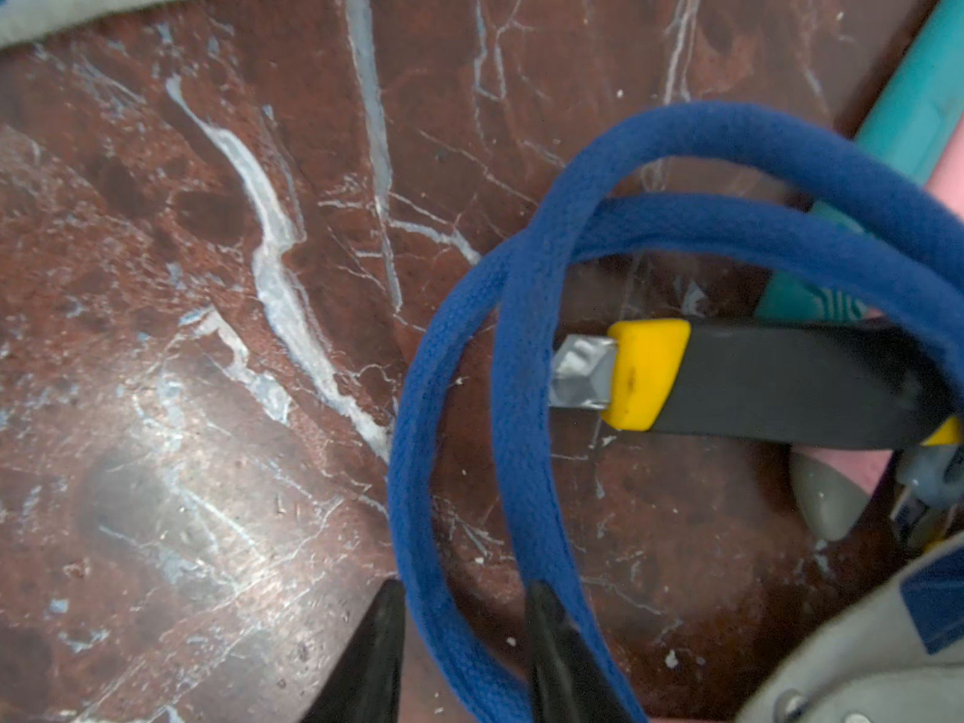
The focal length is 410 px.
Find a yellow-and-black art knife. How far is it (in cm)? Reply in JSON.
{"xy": [774, 383], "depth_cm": 11.5}
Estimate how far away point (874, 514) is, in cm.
16.3
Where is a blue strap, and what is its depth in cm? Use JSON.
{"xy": [711, 134], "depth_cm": 10.0}
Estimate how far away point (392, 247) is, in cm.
11.6
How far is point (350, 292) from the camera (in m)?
0.12
